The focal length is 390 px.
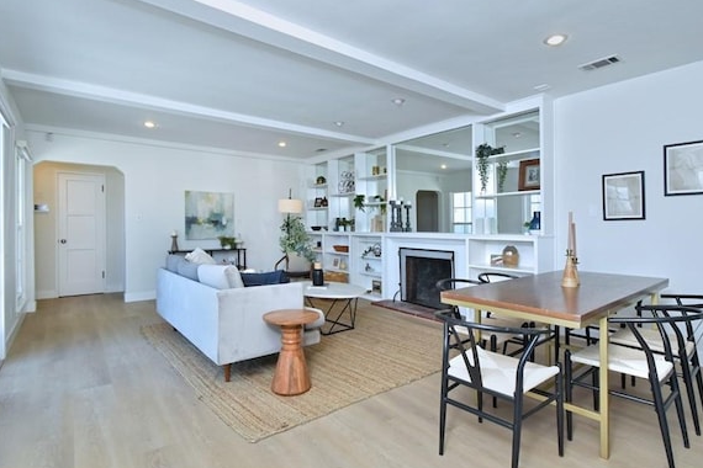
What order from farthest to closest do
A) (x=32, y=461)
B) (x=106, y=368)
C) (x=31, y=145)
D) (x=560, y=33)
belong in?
(x=31, y=145)
(x=106, y=368)
(x=560, y=33)
(x=32, y=461)

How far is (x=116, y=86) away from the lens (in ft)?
12.1

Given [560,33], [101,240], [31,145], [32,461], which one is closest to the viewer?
[32,461]

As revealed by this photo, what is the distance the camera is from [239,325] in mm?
2965

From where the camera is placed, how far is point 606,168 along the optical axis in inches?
148

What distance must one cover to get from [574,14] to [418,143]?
11.3 ft

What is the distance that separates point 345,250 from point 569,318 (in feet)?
17.1

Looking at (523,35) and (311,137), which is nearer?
(523,35)

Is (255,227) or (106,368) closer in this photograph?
(106,368)

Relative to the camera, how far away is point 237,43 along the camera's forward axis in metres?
2.84

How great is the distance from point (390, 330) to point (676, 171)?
301cm

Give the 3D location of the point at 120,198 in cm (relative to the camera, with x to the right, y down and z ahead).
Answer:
(-402, -61, 680)

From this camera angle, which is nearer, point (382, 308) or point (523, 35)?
point (523, 35)

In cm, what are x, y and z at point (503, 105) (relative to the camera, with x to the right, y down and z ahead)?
(166, -140, 427)

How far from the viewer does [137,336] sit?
4.10 metres

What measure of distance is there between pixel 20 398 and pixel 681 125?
546 cm

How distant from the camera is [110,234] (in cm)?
678

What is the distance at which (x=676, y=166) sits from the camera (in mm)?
3338

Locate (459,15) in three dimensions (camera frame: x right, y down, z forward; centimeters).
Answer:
(67, -137, 245)

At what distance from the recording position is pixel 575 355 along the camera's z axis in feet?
7.18

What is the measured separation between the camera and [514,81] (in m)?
3.61

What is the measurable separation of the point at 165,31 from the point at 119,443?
2564 mm

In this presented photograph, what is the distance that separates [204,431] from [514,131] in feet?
15.0
